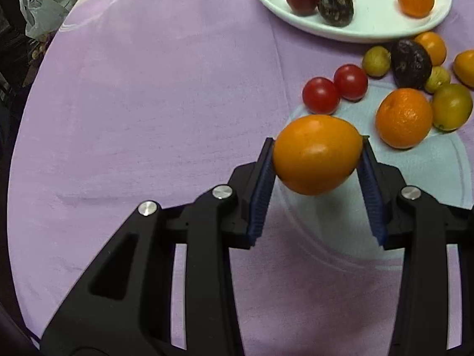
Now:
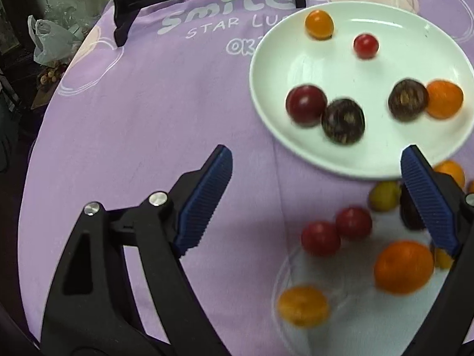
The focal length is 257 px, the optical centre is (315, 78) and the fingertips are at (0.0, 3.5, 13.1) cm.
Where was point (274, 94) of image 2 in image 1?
out of view
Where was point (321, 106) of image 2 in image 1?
out of view
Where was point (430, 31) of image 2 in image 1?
out of view
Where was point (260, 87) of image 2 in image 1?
out of view
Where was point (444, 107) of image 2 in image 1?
[418, 4]
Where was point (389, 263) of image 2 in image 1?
[390, 105]
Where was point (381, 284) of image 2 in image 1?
[383, 133]
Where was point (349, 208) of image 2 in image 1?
[346, 65]
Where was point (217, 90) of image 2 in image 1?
out of view
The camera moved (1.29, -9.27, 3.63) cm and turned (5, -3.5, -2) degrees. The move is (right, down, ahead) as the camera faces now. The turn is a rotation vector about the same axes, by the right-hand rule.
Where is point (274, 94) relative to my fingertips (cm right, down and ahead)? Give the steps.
In image 1: out of view, so can't triangulate
Estimated depth ≈ 26.7 cm
Right of the camera = (x - centre x) × depth / focal length = (274 - 315) × 26.7 / 257 = -4.3 cm
Down from the camera = (y - centre y) × depth / focal length = (94 - 78) × 26.7 / 257 = 1.7 cm
From the fingertips = (right, down, depth) - fingertips = (-4.3, 1.7, 26.7) - (0.0, 3.5, 13.1) = (-4.3, -1.8, 13.6) cm
Between the fingers? no
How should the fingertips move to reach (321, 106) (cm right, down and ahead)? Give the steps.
In image 1: out of view, so can't triangulate
Estimated depth ≈ 23.4 cm
Right of the camera = (x - centre x) × depth / focal length = (321 - 315) × 23.4 / 257 = 0.5 cm
Down from the camera = (y - centre y) × depth / focal length = (106 - 78) × 23.4 / 257 = 2.5 cm
From the fingertips = (right, down, depth) - fingertips = (0.5, 2.5, 23.4) - (0.0, 3.5, 13.1) = (0.5, -1.0, 10.3) cm
Between the fingers? no
